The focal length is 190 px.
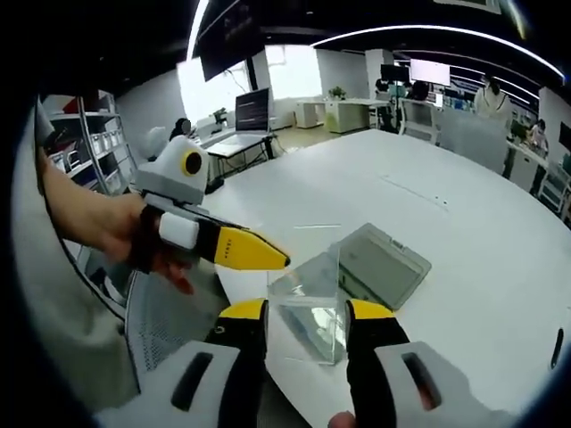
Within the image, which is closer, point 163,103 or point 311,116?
point 163,103

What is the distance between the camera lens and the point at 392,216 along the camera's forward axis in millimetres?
441

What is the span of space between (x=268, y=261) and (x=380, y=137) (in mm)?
1138

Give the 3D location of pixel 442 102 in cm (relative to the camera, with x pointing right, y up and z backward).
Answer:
(206.6, 167.4, -176.1)

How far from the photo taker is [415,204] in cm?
46.3

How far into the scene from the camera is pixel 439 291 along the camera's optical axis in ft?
0.846

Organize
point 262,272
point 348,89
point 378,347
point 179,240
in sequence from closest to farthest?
1. point 378,347
2. point 179,240
3. point 262,272
4. point 348,89

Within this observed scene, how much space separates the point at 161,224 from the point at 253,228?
14.73 inches

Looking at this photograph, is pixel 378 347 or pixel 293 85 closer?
pixel 378 347

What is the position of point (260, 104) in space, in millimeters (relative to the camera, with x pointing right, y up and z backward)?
(-197, 560, -805)

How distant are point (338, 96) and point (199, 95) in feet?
10.624

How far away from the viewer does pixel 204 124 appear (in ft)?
7.086

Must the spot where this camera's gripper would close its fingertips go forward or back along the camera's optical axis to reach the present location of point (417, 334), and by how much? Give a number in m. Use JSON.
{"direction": "forward", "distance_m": 0.084}

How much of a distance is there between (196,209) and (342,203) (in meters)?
0.407

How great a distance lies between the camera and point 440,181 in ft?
1.783

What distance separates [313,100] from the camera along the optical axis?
4.411 m

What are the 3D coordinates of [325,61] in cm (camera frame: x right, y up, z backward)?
(72.0, 452.5, -403.8)

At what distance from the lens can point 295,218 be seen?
19.37 inches

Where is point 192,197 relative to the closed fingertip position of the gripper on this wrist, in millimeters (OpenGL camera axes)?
(-125, 76, -46)

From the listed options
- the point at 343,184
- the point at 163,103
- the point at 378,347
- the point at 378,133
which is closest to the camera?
the point at 378,347

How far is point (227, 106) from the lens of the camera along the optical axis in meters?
3.494

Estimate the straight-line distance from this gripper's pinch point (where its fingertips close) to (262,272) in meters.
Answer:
0.261

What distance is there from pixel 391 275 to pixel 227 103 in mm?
4509

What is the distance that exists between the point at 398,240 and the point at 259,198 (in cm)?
43.2

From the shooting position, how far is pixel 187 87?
2826 mm

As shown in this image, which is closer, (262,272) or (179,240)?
(179,240)

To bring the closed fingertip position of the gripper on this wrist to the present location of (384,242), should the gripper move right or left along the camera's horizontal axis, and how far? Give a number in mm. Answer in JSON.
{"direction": "right", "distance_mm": 154}
